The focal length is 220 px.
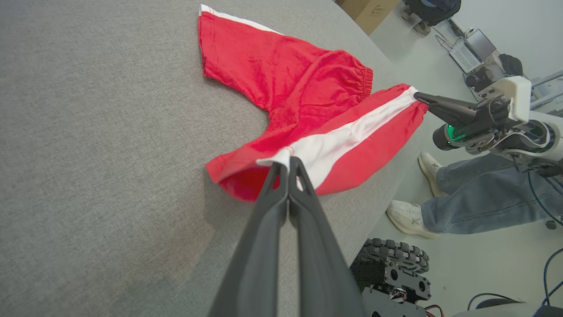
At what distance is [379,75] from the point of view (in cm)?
48.1

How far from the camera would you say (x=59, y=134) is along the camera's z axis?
0.17 meters

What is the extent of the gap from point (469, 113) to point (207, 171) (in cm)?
34.6

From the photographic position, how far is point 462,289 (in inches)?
31.64

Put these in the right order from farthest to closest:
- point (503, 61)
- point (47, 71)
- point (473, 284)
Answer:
1. point (503, 61)
2. point (473, 284)
3. point (47, 71)

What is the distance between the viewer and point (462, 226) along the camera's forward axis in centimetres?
66.7

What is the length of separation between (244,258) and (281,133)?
0.20 meters

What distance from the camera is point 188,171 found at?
0.20 meters

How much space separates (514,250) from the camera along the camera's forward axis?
3.697 ft

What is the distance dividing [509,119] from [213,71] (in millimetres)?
366

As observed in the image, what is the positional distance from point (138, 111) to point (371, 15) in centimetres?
136.2

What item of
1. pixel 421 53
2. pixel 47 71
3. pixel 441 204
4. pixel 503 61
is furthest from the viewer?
pixel 503 61

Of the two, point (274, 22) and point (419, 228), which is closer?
point (274, 22)

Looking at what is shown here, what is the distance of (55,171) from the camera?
155mm

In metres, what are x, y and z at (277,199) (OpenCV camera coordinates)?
(-0.001, 0.017, 0.078)

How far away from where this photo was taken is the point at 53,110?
0.558 ft

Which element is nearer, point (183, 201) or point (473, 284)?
point (183, 201)

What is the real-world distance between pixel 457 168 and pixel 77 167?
1119mm

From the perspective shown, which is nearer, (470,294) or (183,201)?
(183,201)

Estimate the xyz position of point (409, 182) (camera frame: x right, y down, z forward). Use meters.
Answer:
(0.563, 0.130, 0.921)

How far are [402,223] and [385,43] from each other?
141.9 centimetres

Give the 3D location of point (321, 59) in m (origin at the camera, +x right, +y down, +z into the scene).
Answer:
(0.065, -0.145, 0.334)

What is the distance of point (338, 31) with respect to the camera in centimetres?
49.6
